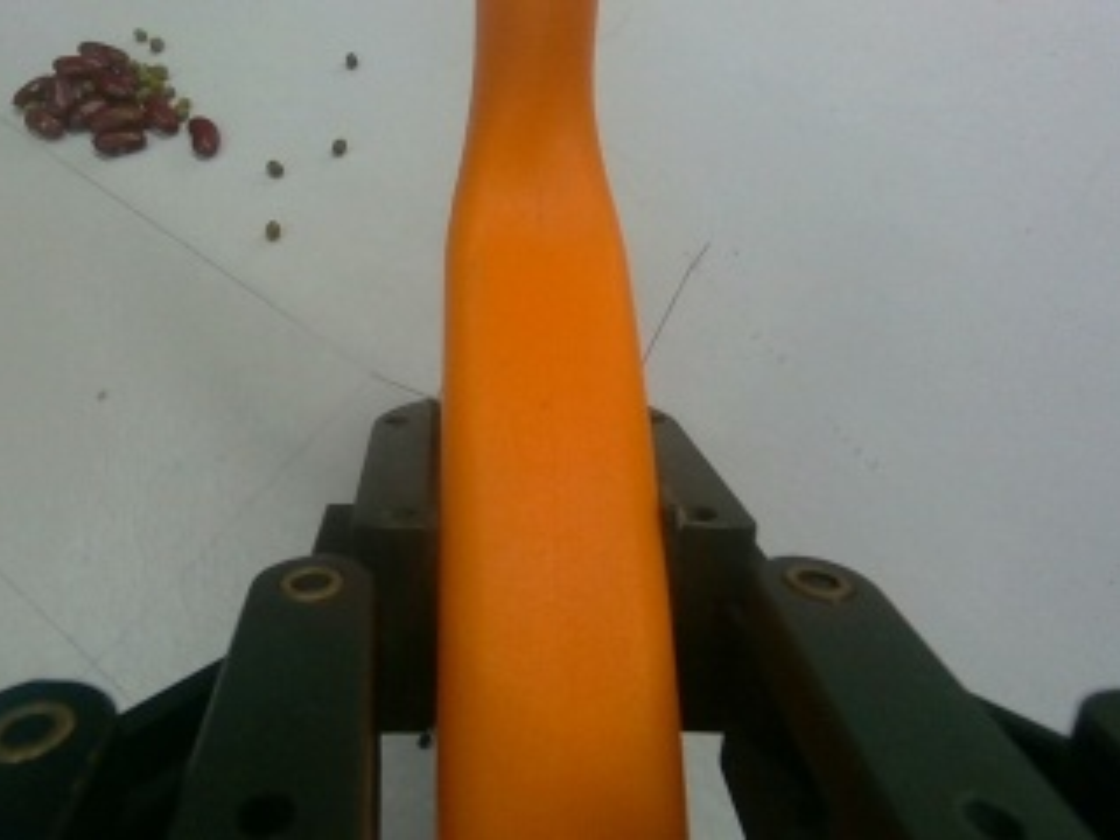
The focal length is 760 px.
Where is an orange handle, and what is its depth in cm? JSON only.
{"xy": [558, 705], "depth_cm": 6.9}
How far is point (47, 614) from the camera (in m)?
0.167
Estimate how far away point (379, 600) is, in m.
0.078
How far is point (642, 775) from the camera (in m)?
0.067
